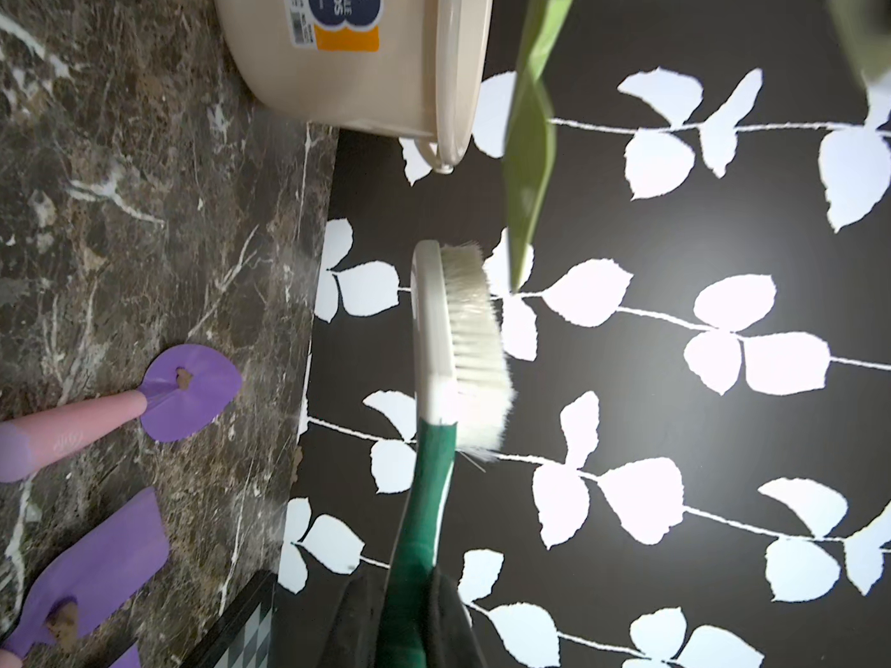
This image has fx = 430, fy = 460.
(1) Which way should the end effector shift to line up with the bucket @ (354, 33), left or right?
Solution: left
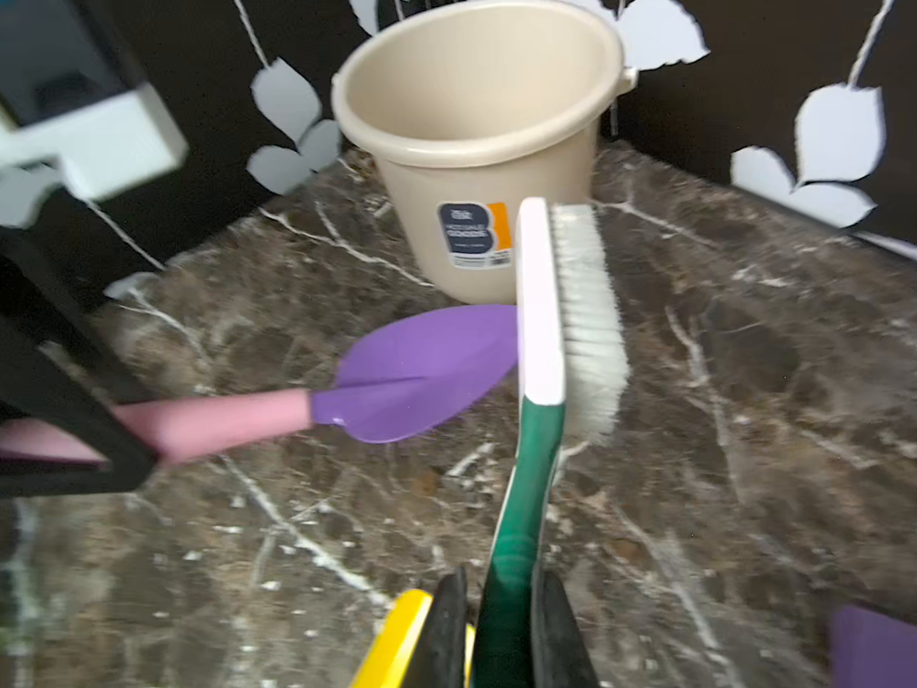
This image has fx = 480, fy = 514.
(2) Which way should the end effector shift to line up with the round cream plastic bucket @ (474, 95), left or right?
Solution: left
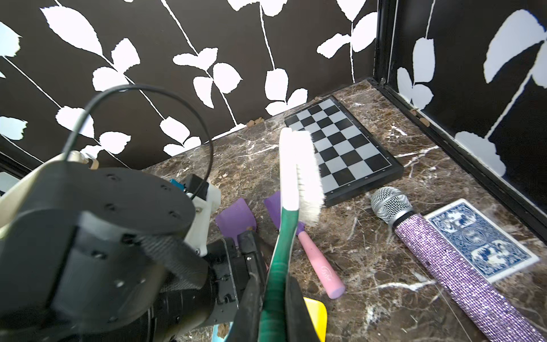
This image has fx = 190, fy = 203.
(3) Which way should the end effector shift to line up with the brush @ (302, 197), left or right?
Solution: right
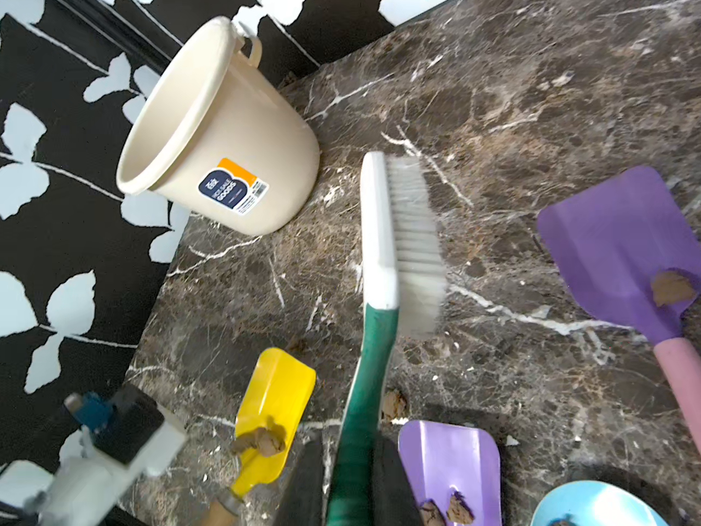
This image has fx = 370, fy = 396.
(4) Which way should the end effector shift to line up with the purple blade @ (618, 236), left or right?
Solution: right
